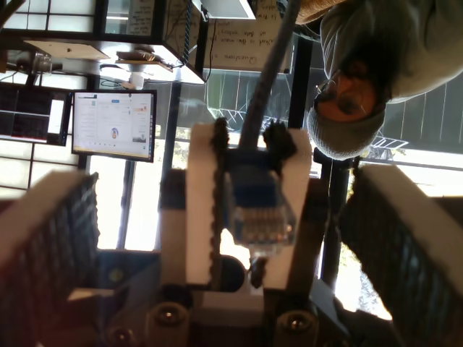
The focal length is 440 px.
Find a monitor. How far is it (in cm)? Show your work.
Position in the image: (115, 125)
Endpoints: (112, 157), (114, 89)
Size in pixels = √((114 − 112)² + (157 − 89)²) = 68 px
Real size ≈ 32.5 cm
Depth = focal length × real size / size in pixels = 440 × 32.5 / 68 = 210.3 cm
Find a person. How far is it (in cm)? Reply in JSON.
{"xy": [361, 66], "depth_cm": 115.2}
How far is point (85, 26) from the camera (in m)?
2.360
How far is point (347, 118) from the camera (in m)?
1.131
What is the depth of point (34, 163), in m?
2.480
